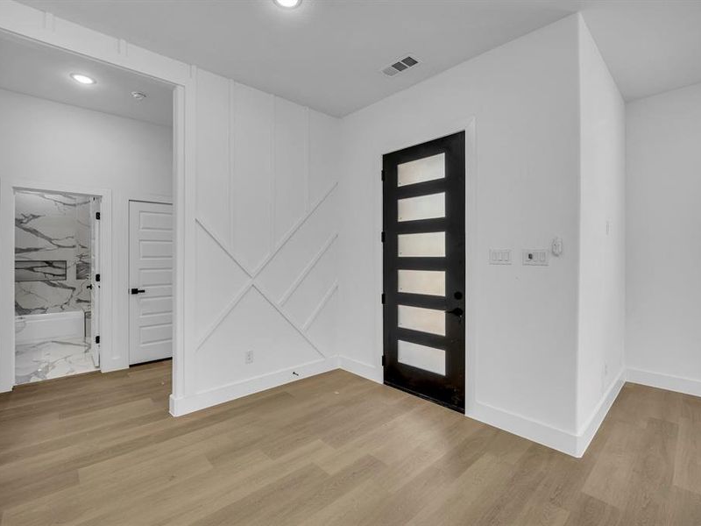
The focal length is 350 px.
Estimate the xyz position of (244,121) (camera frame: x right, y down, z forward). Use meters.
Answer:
(-1.08, -1.44, 3.52)

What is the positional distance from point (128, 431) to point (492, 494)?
8.72 feet

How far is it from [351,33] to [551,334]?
2.75 metres

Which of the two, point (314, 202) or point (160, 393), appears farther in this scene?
point (314, 202)

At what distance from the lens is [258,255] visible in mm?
3631

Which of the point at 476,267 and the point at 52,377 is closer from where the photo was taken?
the point at 476,267

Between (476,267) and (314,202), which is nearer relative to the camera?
(476,267)

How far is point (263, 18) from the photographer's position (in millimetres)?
2550

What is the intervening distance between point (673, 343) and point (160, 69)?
18.5ft

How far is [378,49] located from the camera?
2.96 meters

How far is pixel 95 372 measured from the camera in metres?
4.11

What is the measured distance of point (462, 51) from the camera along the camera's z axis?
3.01 m

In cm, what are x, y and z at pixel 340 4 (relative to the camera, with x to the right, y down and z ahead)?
(-8, -179, 244)

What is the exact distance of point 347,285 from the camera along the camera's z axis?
14.1 feet

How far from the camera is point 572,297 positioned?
8.42ft

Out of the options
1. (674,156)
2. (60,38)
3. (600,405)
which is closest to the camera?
(60,38)

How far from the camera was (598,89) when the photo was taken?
117 inches

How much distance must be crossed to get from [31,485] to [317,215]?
10.7 ft

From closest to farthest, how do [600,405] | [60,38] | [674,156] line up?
1. [60,38]
2. [600,405]
3. [674,156]

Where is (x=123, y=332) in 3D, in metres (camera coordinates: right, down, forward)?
(-2.84, 0.87, 4.25)

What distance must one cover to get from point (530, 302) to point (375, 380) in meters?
1.89

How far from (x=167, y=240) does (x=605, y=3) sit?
4.96 meters

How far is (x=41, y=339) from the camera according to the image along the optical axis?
582 cm
